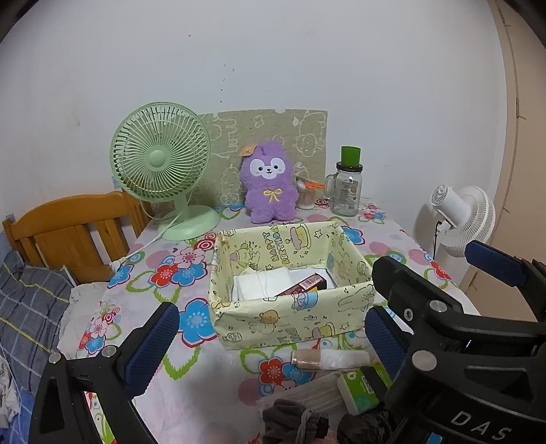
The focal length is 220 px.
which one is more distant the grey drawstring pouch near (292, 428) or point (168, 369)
point (168, 369)
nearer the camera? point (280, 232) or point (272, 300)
point (272, 300)
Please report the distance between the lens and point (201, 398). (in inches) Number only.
7.6
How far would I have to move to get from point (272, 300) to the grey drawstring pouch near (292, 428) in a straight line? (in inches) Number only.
5.3
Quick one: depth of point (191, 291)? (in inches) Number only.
14.3
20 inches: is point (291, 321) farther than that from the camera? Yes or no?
no
